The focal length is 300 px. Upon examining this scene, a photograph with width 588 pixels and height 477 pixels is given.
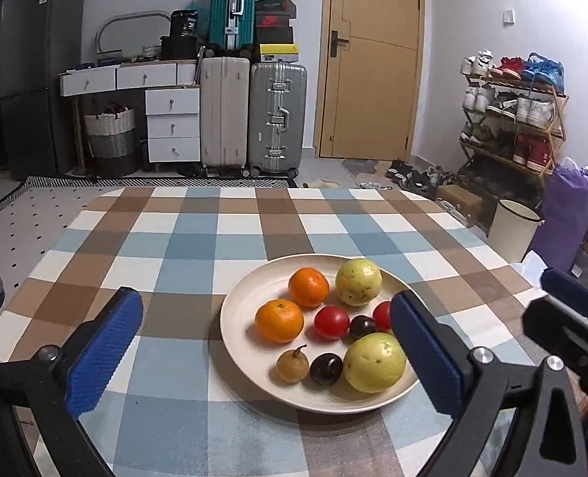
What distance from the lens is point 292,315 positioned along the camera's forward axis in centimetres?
28.9

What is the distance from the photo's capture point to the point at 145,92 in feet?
6.02

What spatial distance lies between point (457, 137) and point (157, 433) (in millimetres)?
3155

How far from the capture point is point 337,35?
252.0 centimetres

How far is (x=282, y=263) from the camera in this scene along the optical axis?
38.4 cm

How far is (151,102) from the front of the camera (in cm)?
188.2

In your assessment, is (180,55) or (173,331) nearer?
(173,331)

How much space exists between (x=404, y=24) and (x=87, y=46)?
3391mm

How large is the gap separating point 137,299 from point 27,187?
272.2 cm

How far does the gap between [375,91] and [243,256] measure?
313.7cm

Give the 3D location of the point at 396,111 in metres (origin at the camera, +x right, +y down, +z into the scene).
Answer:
(1.215, -1.427, 3.096)

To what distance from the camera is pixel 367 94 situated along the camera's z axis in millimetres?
2933

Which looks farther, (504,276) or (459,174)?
(459,174)

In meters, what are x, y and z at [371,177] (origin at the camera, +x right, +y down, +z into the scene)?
(0.741, -0.567, 2.730)

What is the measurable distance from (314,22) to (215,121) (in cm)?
152.7

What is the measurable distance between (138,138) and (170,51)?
77.1cm

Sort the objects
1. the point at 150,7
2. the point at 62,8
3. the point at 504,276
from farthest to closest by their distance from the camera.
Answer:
the point at 150,7 → the point at 62,8 → the point at 504,276

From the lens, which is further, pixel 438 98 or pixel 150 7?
pixel 438 98

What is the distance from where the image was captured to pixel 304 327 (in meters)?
0.32

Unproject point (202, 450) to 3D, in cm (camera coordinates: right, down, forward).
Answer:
(-6.7, 17.5, 18.8)

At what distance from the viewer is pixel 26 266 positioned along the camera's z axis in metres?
1.02

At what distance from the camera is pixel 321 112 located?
2961 millimetres

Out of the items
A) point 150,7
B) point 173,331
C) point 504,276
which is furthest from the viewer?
point 150,7
